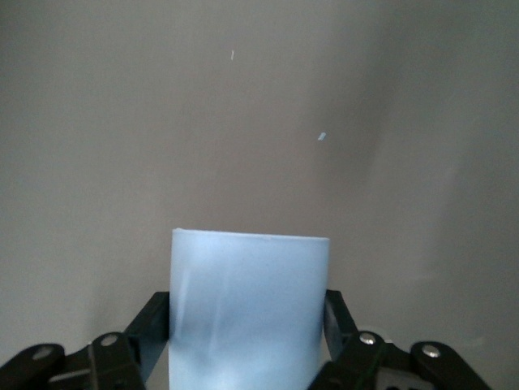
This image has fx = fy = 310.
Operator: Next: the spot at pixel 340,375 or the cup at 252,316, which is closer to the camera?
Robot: the spot at pixel 340,375
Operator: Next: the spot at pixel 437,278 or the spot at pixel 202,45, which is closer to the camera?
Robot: the spot at pixel 202,45
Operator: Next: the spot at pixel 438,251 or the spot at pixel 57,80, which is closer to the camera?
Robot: the spot at pixel 57,80
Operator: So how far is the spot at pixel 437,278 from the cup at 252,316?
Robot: about 45.7 cm
